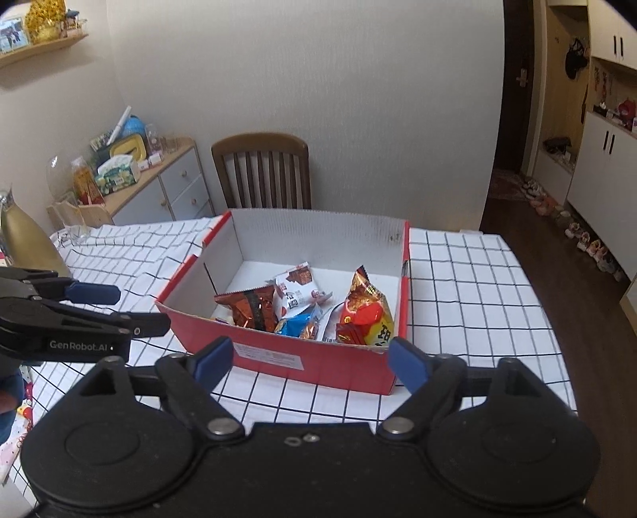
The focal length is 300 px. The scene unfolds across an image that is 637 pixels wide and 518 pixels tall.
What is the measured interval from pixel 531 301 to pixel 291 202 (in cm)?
98.6

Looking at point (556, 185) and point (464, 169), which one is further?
point (556, 185)

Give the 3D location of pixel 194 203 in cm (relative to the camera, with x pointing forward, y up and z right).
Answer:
(116.1, 29.3, -49.9)

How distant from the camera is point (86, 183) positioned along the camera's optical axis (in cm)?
68.2

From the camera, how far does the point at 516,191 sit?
210.1 centimetres

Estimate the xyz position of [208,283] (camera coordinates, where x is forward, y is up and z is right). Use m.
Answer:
(0.410, -0.016, -0.151)

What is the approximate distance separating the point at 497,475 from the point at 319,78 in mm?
1141

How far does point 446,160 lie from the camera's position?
1.05 meters

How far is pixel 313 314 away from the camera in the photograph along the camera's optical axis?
1.136ft

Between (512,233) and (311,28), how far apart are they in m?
1.77

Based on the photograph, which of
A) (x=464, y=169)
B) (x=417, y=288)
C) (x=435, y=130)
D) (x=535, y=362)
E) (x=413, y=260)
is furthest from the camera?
(x=464, y=169)

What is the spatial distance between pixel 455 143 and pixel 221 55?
968 millimetres

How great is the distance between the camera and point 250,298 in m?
0.39

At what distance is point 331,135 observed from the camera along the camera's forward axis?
1058mm

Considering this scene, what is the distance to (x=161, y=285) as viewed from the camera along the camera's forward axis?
0.49 meters

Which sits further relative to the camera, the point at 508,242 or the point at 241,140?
the point at 508,242

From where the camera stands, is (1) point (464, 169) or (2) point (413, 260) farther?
(1) point (464, 169)

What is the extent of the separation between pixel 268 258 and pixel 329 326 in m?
0.19

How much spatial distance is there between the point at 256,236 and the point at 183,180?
793 millimetres

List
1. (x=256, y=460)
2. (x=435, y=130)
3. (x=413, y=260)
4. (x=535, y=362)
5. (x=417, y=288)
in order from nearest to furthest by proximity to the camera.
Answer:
(x=256, y=460), (x=535, y=362), (x=417, y=288), (x=413, y=260), (x=435, y=130)

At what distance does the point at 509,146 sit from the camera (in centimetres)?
220.5

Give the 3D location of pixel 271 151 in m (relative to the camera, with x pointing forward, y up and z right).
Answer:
(1.070, 0.467, -0.159)

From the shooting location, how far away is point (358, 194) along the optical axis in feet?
3.99
